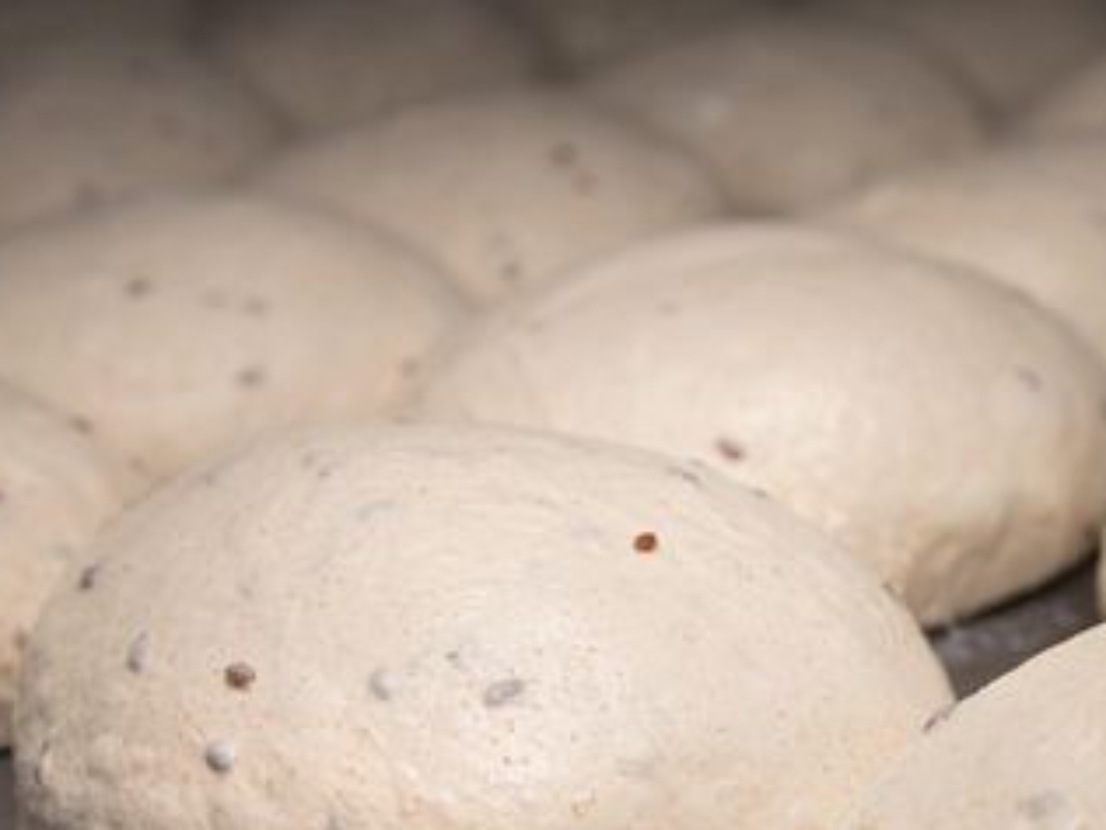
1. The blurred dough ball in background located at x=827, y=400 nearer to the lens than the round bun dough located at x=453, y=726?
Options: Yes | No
No
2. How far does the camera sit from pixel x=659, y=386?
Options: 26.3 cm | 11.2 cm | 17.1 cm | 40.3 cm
40.3 cm
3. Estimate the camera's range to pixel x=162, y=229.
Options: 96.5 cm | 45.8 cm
45.8 cm
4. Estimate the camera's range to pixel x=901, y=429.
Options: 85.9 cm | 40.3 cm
40.3 cm
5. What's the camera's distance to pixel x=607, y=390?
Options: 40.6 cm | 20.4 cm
40.6 cm
